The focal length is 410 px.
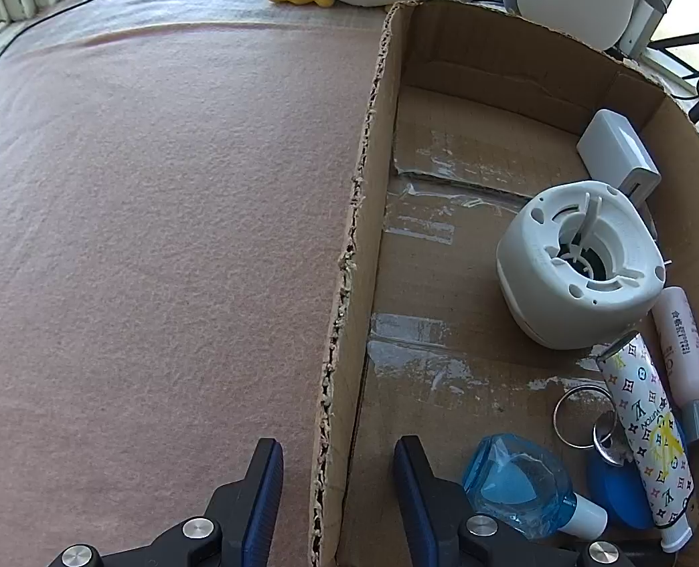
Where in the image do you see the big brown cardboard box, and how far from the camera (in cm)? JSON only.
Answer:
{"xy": [344, 299], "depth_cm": 8.7}

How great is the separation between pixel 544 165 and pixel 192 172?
181 millimetres

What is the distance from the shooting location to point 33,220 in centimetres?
16.6

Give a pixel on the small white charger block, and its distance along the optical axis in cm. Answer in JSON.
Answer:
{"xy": [619, 156], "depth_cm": 17.2}

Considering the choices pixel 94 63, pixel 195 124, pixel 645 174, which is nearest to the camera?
pixel 645 174

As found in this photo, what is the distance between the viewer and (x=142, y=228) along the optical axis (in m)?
0.167

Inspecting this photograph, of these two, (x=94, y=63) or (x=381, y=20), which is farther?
(x=381, y=20)

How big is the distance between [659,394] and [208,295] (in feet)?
0.553

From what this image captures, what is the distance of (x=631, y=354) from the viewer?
0.111 m

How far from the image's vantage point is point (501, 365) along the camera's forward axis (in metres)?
0.144

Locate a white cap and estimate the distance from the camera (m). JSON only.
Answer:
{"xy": [586, 519], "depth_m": 0.103}

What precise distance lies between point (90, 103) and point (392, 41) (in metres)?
0.194

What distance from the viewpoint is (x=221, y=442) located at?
127mm

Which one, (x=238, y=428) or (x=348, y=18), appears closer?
(x=238, y=428)

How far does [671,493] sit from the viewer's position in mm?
95

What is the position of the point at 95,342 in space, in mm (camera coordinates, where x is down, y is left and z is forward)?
(20, 99, 140)

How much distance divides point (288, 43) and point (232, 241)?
0.573 feet

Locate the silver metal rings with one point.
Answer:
(578, 417)

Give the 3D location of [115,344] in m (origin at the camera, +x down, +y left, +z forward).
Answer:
(0.021, 0.090, 0.140)

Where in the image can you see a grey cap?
(697, 420)

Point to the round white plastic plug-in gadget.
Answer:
(578, 260)

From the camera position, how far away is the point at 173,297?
0.498 feet

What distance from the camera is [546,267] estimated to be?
0.387 ft
